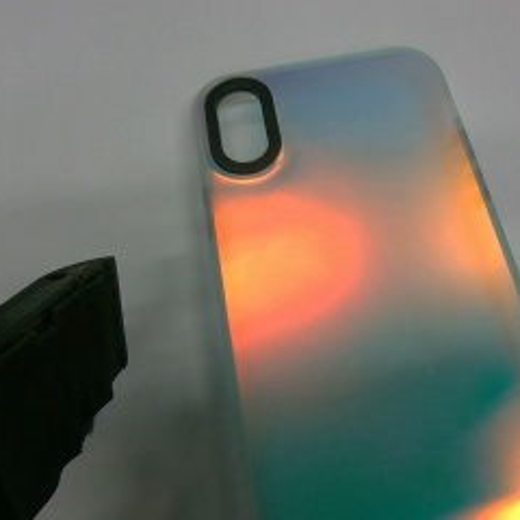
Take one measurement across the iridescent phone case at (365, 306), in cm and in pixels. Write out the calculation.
Real size ≈ 7.9 cm
Edge pixels: (226, 335), (517, 276)
Size in pixels = √((517 − 226)² + (335 − 276)²) = 297 px
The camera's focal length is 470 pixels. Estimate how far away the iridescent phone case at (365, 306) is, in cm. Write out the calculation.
Distance = focal length × real size / size in pixels = 470 × 7.9 / 297 = 12.5 cm
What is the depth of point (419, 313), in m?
0.124
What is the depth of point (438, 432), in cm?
11.3
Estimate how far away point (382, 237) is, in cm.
13.0
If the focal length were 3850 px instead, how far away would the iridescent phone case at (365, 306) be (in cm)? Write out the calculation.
Distance = focal length × real size / size in pixels = 3850 × 7.9 / 297 = 102.4 cm
